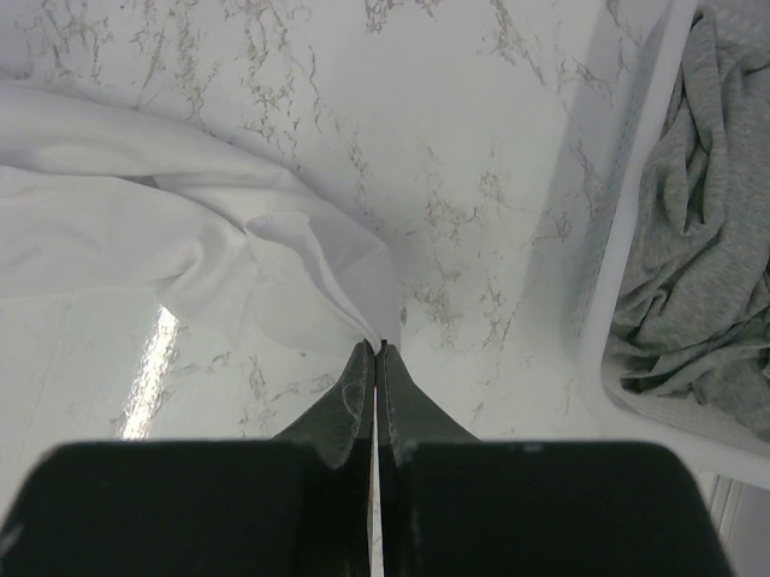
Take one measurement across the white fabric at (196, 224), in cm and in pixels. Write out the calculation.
True size ≈ 12.8 cm
Edges: (178, 315), (214, 140)
Apparent size = √((214 - 178)² + (315 - 140)²) = 179 px
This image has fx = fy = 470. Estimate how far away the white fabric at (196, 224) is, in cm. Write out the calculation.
Distance from the camera = focal length · true size / apparent size = 470 · 12.8 / 179 = 33.6 cm
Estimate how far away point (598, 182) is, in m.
0.375
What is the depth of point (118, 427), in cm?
34.1
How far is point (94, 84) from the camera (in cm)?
35.0
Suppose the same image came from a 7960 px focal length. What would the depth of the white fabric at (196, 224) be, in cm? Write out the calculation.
Distance from the camera = focal length · true size / apparent size = 7960 · 12.8 / 179 = 569.2 cm
